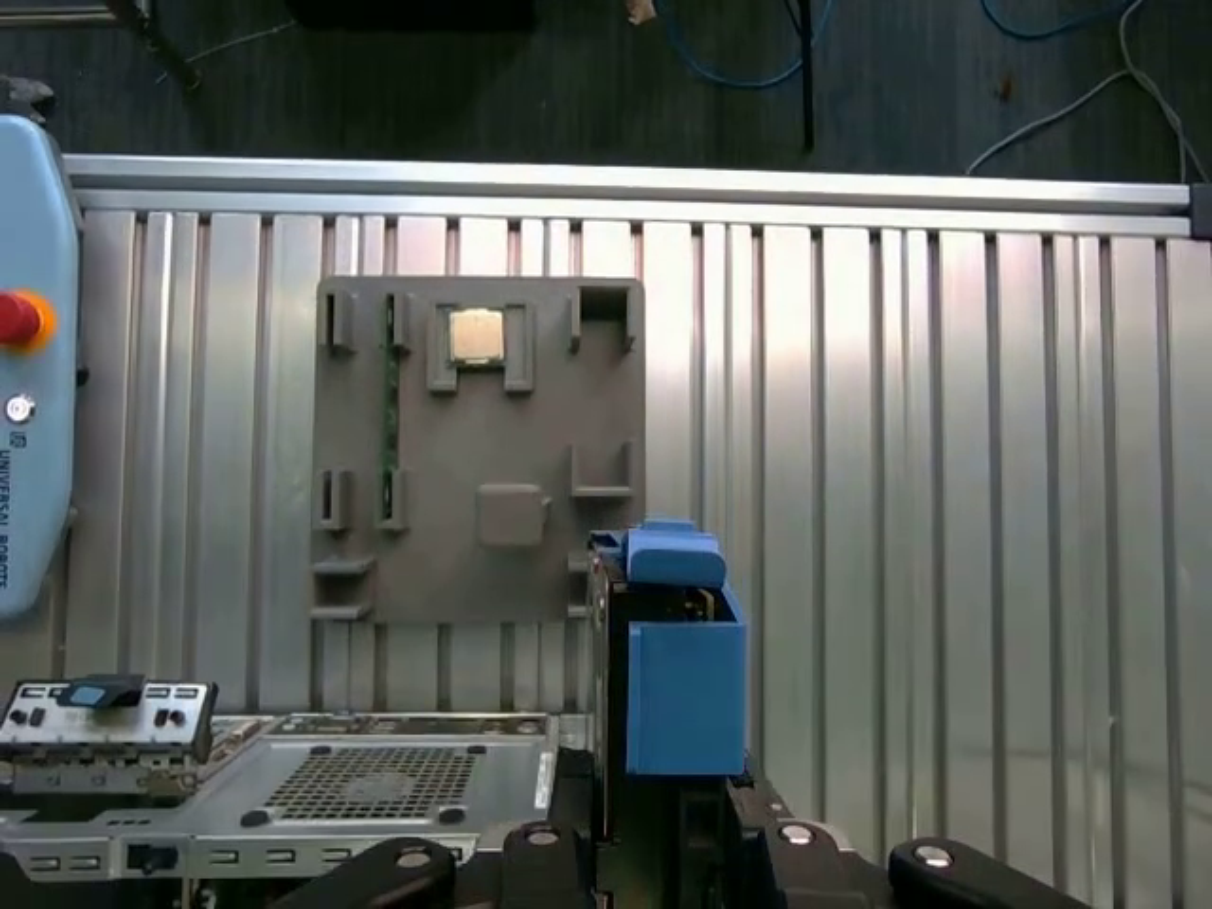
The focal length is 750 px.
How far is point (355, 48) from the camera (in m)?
1.311
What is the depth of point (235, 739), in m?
0.401
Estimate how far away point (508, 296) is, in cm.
47.1
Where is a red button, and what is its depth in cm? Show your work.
Pixel: (19, 313)
Edge pixels: (20, 296), (20, 345)
Span in pixels = 345 - 296 = 49 px
True span: about 2.8 cm
Distance from the camera = focal length * true span / span in pixels = 750 * 2.8 / 49 = 42.9 cm
